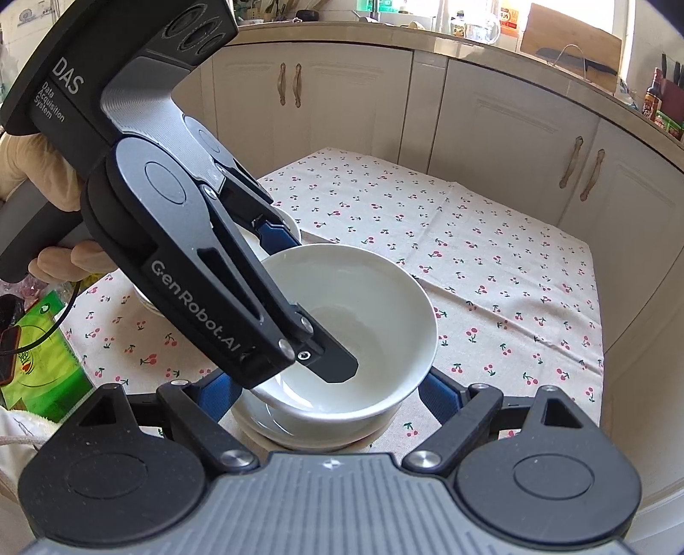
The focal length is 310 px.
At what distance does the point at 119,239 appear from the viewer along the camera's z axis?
0.065m

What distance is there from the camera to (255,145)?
1039 millimetres

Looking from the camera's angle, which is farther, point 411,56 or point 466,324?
point 411,56

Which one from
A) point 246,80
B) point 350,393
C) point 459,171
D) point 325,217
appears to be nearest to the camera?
point 350,393

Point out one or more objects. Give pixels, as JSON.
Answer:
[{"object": "green bag", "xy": [42, 354]}]

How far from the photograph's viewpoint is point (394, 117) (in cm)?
72.7

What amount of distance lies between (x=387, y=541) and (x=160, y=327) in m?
0.303

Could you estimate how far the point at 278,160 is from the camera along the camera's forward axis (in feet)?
3.376

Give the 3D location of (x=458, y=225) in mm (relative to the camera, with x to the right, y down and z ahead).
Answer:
(184, -98, 429)

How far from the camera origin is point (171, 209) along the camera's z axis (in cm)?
7.3

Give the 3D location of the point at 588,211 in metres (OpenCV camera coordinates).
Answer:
(0.625, -0.200, 0.566)

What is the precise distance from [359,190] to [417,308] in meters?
0.368

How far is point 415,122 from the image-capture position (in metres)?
0.707

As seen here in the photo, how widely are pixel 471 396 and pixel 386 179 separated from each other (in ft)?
1.594

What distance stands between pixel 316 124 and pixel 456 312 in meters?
0.784

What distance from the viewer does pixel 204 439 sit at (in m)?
0.062

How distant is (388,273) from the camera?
17.3 centimetres

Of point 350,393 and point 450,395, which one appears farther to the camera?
point 350,393
